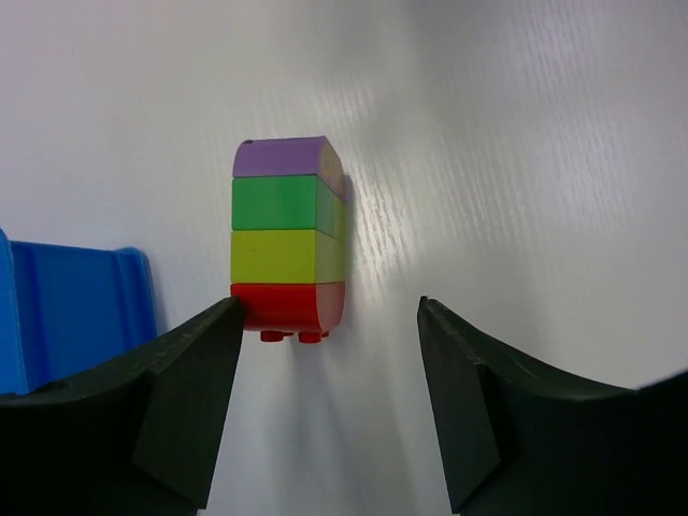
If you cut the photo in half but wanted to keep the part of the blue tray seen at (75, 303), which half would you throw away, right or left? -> Right
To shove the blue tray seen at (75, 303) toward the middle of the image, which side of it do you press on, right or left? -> Left
